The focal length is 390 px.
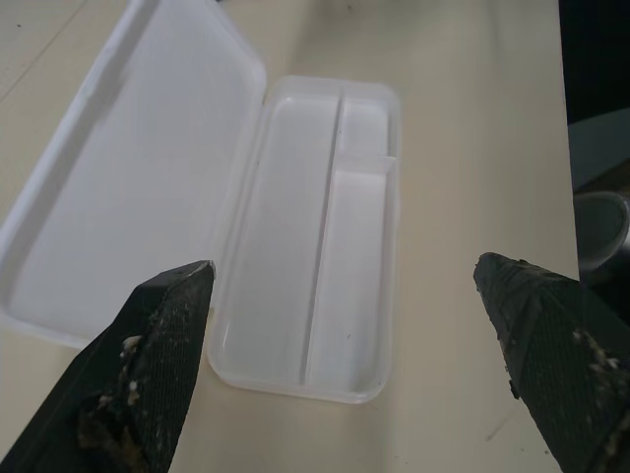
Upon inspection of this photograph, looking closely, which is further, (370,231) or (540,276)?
(370,231)

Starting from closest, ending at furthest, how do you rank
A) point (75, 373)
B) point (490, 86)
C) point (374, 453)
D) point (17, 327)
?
1. point (75, 373)
2. point (17, 327)
3. point (374, 453)
4. point (490, 86)

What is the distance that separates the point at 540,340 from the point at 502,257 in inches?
0.97

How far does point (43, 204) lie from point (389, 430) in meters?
0.174

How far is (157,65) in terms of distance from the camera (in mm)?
188

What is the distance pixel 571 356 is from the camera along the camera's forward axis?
0.219 ft

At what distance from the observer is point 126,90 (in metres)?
0.172

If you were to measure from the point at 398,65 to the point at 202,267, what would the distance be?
255 mm

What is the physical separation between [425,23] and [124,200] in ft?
0.908

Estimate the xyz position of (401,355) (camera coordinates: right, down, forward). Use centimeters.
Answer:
(4.4, 5.9, 19.7)

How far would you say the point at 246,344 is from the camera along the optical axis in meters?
0.197

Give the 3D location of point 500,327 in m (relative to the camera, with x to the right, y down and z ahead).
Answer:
(0.043, 0.021, 0.090)

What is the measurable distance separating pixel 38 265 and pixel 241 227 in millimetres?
105

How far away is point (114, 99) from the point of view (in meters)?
0.166

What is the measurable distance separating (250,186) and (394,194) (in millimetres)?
87

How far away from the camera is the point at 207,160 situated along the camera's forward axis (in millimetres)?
213

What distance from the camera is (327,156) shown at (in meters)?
0.249

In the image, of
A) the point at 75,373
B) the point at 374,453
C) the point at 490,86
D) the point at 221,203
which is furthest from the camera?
the point at 490,86

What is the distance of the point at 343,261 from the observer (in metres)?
0.218

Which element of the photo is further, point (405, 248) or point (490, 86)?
point (490, 86)

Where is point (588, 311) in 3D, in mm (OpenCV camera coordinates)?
(49, 13, 68)

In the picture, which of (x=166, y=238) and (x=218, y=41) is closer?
(x=166, y=238)

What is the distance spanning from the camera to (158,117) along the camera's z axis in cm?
18.7
